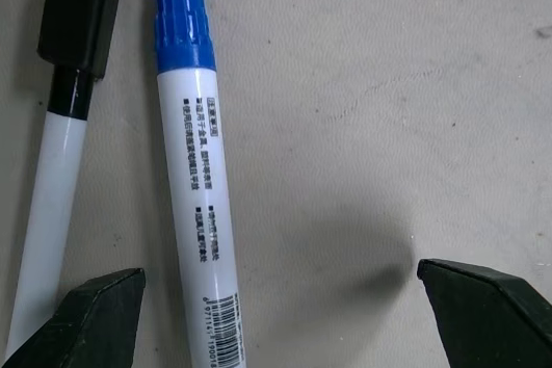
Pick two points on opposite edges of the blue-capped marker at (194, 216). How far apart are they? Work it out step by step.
Physical span ~ 1.3 cm
Endpoints: (173, 219), (230, 213)
Apparent span = sqrt((230 - 173)**2 + (219 - 213)**2) = 57 px
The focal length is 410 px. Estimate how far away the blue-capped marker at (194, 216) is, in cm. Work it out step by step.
Distance = focal length * physical span / apparent span = 410 * 1.3 / 57 = 9.4 cm
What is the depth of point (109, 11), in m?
0.086
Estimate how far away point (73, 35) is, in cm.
8.3
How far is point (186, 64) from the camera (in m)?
0.088
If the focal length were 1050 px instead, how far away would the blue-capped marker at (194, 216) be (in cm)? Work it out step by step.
Distance = focal length * physical span / apparent span = 1050 * 1.3 / 57 = 23.9 cm
